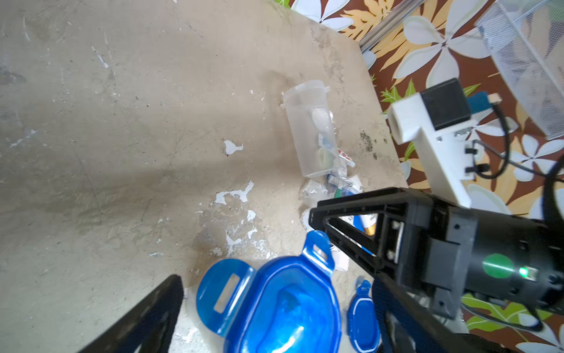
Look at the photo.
Give the sideways, vertical and forward/back distances from the fingertips to the blue lid near <363, 327>. Report lengths in cm. Answer: 14.5 centimetres right, 29.4 centimetres down and 13.4 centimetres forward
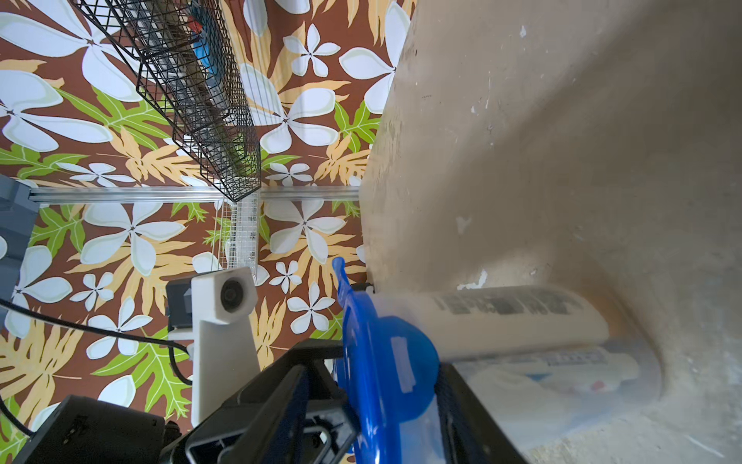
Give the sideways, vertical and forward/back distances from the fingertips to the blue lid near <390, 360>. Report lengths in cm. Answer: 0.7 centimetres right, 0.2 centimetres up and 0.7 centimetres forward
